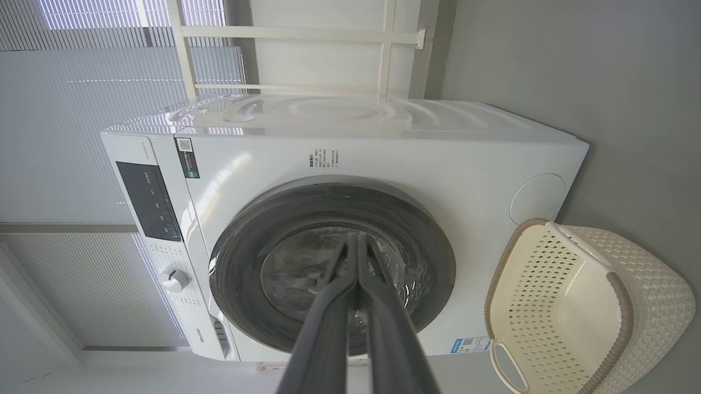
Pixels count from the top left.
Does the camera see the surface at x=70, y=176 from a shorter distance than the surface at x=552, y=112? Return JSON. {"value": false}
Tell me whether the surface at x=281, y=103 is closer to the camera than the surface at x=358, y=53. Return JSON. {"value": true}
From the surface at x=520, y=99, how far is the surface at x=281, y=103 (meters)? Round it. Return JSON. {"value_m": 0.61}
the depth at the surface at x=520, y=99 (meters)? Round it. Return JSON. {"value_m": 0.68}
